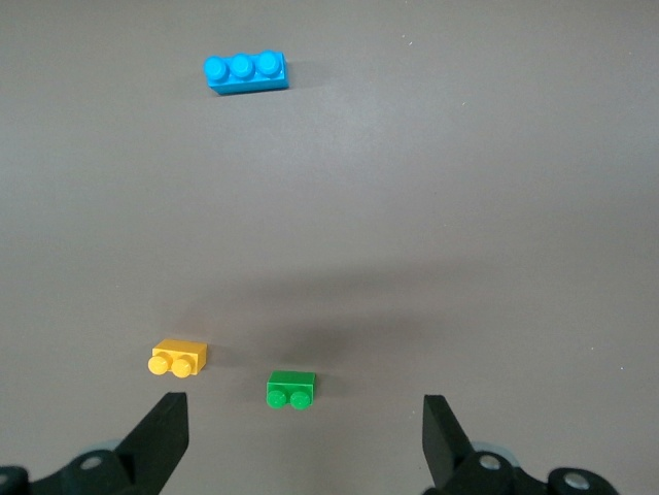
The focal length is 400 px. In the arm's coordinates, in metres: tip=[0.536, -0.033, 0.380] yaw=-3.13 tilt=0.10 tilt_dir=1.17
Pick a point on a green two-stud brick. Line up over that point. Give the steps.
Green two-stud brick: pixel (292, 389)
Where the gripper would land: (337, 245)
Gap right in the image: about -0.062 m
Gap up in the image: about -0.187 m
Image right, in the arm's axes = (cos(yaw), sin(yaw)) = (cos(-3.13), sin(-3.13)) = (-1.000, -0.012)
Image up, in the arm's axes = (-sin(yaw), cos(yaw)) = (0.012, -1.000)
Move = gap right * image right + gap up * image up = -0.062 * (-1.000, -0.012) + (-0.187) * (0.012, -1.000) = (0.060, 0.188) m
Target = tip + move = (0.536, -0.033) + (0.060, 0.188) = (0.596, 0.155) m
Distance to move = sqrt(0.060^2 + 0.188^2) = 0.197 m
Already lined up (within 0.02 m)? 0.197 >= 0.02, so no
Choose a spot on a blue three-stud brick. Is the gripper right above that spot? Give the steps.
Blue three-stud brick: pixel (246, 73)
Where the gripper would land: (337, 245)
Gap right in the image: about -0.102 m
Gap up in the image: about 0.214 m
Image right, in the arm's axes = (cos(yaw), sin(yaw)) = (cos(-3.13), sin(-3.13)) = (-1.000, -0.012)
Image up, in the arm's axes = (-sin(yaw), cos(yaw)) = (0.012, -1.000)
Move = gap right * image right + gap up * image up = -0.102 * (-1.000, -0.012) + 0.214 * (0.012, -1.000) = (0.105, -0.213) m
Target = tip + move = (0.536, -0.033) + (0.105, -0.213) = (0.641, -0.246) m
Distance to move = sqrt(0.105^2 + (-0.213)^2) = 0.237 m
Lined up (within 0.02 m)? 0.237 >= 0.02, so no
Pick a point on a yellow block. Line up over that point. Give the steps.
Yellow block: pixel (181, 358)
Where the gripper would land: (337, 245)
Gap right in the image: about -0.210 m
Gap up in the image: about -0.142 m
Image right, in the arm's axes = (cos(yaw), sin(yaw)) = (cos(-3.13), sin(-3.13)) = (-1.000, -0.012)
Image up, in the arm's axes = (-sin(yaw), cos(yaw)) = (0.012, -1.000)
Move = gap right * image right + gap up * image up = -0.210 * (-1.000, -0.012) + (-0.142) * (0.012, -1.000) = (0.208, 0.145) m
Target = tip + move = (0.536, -0.033) + (0.208, 0.145) = (0.744, 0.112) m
Distance to move = sqrt(0.208^2 + 0.145^2) = 0.254 m
Already lined up (within 0.02 m)? 0.254 >= 0.02, so no
